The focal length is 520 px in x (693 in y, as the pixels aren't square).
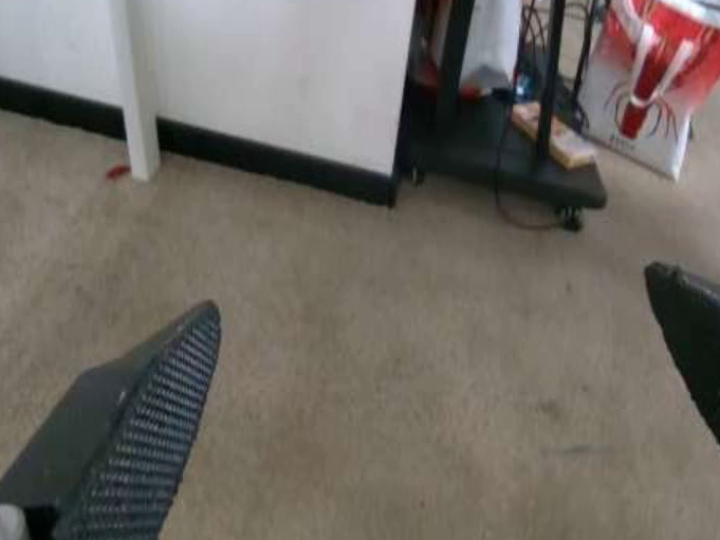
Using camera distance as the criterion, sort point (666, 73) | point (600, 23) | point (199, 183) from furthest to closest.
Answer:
point (600, 23) > point (666, 73) > point (199, 183)

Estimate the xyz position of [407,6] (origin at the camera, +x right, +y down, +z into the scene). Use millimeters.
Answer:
(75, -304, 787)

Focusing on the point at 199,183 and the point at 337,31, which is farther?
the point at 199,183

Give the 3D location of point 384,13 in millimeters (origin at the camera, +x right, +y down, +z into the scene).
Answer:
(39, -299, 796)

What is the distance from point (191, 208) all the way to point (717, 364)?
844 millimetres

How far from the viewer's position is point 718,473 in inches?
26.02

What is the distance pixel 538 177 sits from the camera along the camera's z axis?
956 millimetres

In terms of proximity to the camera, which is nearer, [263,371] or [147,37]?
[263,371]

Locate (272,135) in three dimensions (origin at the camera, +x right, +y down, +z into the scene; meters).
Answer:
(-0.153, -0.177, 0.917)

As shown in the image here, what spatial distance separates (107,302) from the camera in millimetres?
706

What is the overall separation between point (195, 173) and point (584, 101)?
0.938m

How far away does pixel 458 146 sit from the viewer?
97.7cm

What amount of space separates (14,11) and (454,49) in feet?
2.457

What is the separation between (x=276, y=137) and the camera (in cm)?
91.7

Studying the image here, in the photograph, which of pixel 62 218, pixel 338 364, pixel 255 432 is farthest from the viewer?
pixel 62 218

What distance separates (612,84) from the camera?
1.205 m

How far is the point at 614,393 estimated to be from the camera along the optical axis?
72.8 cm

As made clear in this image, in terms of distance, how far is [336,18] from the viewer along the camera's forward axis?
809mm

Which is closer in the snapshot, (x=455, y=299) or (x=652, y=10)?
(x=455, y=299)

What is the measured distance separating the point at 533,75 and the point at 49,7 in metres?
1.025

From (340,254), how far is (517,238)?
1.127 feet

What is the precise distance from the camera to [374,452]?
0.610m

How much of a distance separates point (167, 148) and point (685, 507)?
0.905 m
